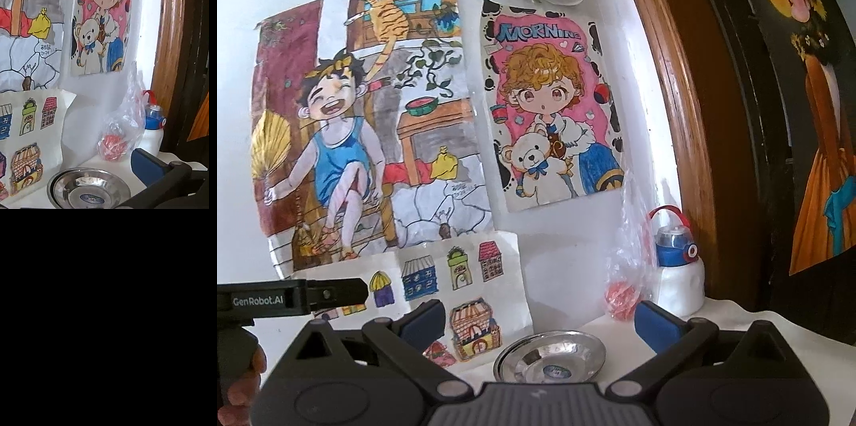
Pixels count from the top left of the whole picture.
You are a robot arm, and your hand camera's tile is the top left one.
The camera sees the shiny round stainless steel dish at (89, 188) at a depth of 45.1 centimeters.
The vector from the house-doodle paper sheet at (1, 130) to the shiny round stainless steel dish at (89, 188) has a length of 23.9 centimeters.
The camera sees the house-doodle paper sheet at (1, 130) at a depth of 31.2 centimeters.
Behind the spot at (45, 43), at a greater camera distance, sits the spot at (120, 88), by 30.5 centimeters.
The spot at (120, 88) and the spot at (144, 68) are 11.8 centimeters apart.
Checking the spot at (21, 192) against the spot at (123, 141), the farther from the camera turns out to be the spot at (123, 141).
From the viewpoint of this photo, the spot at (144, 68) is 68.8 centimeters away.
